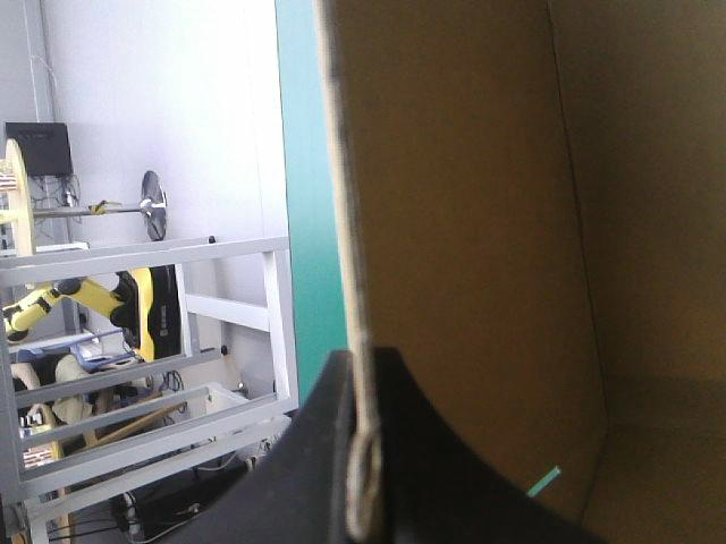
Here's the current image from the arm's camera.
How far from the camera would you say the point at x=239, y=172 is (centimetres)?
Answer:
Looks like 285.0 cm.
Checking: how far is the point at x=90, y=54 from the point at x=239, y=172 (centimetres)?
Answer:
Straight line: 259.5 cm.
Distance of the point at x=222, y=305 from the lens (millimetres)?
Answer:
3103 mm, roughly.
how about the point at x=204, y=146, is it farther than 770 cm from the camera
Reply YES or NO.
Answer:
NO
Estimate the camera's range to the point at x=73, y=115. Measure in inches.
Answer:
It's 203.7 in away.
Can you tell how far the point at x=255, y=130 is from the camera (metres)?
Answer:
Around 2.663 m.
